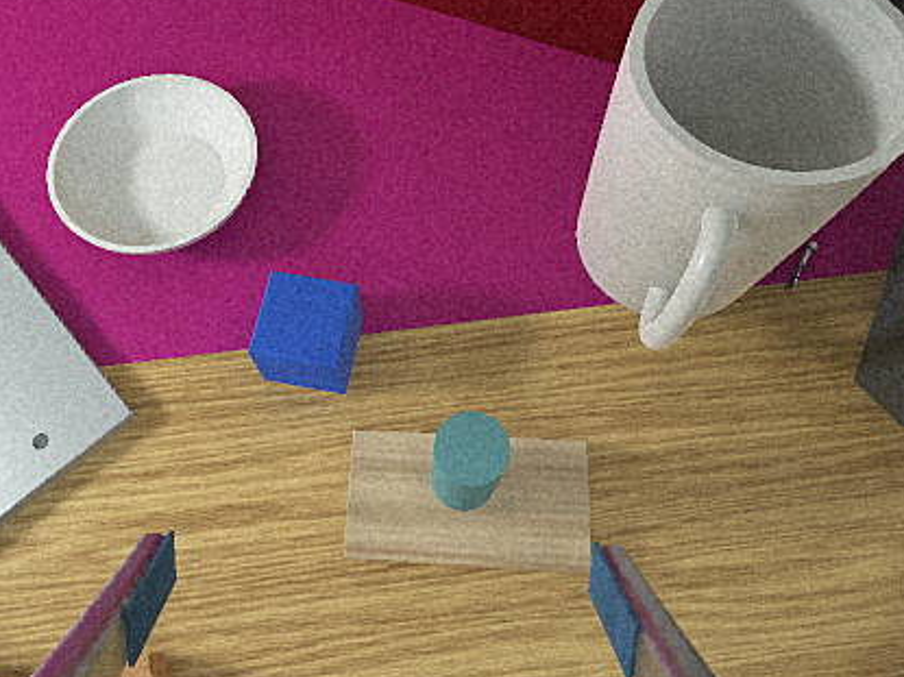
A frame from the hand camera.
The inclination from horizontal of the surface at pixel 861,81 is 88°.
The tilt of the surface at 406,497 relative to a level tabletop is 0°.
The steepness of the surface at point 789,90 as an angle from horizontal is 87°.
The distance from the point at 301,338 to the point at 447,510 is 86 mm.
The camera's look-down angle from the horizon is 68°.
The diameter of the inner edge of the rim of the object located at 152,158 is 90 mm.
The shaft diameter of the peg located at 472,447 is 25 mm.
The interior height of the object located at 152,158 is 19 mm.
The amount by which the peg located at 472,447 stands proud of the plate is 52 mm.
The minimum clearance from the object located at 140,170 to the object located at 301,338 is 39 mm.
